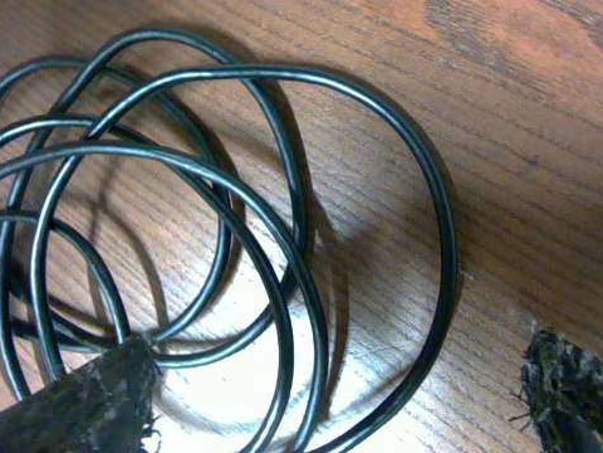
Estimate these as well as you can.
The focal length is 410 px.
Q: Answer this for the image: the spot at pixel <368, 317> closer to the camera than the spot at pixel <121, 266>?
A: Yes
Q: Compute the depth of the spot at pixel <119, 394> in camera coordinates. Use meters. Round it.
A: About 0.08 metres.
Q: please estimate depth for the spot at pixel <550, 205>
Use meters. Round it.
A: 0.10 metres.
